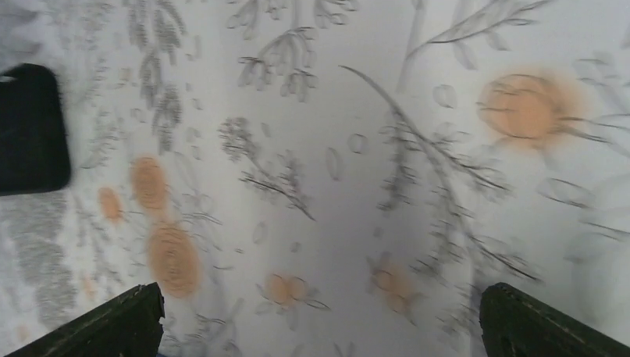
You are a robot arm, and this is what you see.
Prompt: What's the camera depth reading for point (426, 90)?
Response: 102 mm

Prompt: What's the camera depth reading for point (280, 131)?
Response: 129 mm

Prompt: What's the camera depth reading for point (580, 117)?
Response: 85 mm

